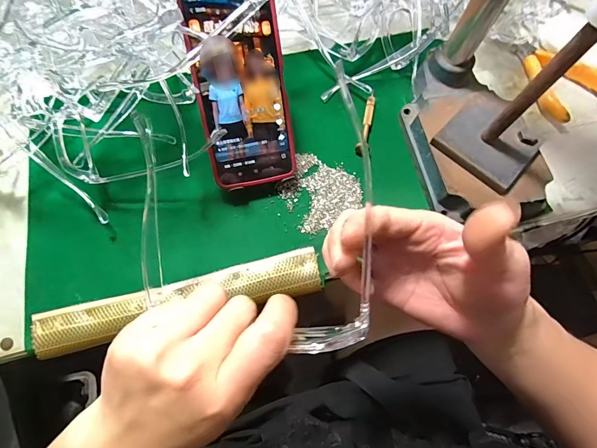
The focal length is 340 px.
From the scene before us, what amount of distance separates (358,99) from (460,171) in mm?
140

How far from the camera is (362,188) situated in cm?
35.7

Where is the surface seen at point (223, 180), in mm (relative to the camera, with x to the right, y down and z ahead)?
(-72, -42, 320)

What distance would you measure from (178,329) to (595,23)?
306 millimetres

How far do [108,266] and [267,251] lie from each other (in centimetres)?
15.1

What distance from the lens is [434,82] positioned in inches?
14.92

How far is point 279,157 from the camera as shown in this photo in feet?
1.075

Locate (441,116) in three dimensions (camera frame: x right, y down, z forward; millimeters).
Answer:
(143, -109, 350)

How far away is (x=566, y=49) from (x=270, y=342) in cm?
27.9

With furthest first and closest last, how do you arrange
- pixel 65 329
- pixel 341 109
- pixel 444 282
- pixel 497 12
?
1. pixel 341 109
2. pixel 497 12
3. pixel 65 329
4. pixel 444 282

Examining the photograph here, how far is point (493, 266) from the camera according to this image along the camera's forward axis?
0.635 feet

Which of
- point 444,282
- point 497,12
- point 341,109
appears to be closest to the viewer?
point 444,282

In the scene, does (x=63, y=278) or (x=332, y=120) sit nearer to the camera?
(x=63, y=278)

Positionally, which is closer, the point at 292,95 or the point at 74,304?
the point at 74,304

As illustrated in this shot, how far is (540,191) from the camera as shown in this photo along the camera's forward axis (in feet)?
1.105

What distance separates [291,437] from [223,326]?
28.8 cm

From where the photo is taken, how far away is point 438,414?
0.419m

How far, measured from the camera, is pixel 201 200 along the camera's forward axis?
1.105 ft

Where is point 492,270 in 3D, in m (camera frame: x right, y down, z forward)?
(0.108, 0.026, 0.196)

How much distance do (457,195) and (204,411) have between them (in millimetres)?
281

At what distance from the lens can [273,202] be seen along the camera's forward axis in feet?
1.129

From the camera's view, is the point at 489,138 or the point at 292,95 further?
the point at 292,95

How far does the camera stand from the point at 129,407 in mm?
166
